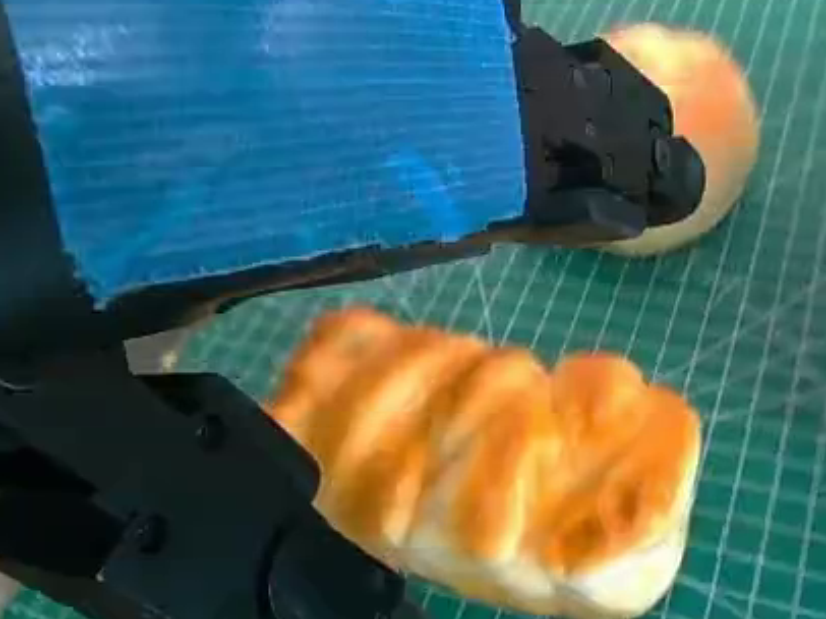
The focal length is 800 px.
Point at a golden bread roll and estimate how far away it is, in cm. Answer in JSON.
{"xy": [513, 483], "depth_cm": 16.8}
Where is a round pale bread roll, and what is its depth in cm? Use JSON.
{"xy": [688, 66], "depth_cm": 24.1}
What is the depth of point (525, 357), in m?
0.190
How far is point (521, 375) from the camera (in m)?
0.183
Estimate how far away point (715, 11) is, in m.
0.333
